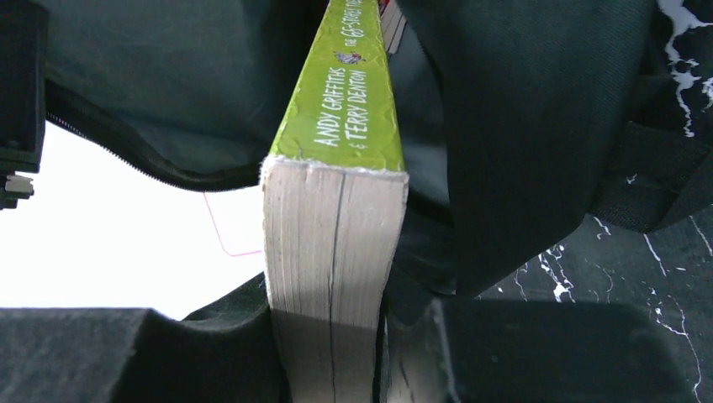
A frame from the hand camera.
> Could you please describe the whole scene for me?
A thick book with a green spine is held between dark gripper jaws at the bottom of the view. It extends toward the folds of a dark fabric bag with a zipper. A black surface with white marble-like veins shows on the right, and a bright white area is on the left.
> Guess how far the spot at (299, 265) is from the lens. Roughly is fine. Don't use digits.
Sixty-eight millimetres
> So how far away from us is the bag at pixel (521, 109) in this picture? Roughly is fine. Don't use digits.
Two hundred nine millimetres
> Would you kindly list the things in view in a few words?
Book, dark fabric bag, black marbled surface, gripper jaws
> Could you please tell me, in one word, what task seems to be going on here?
Packing
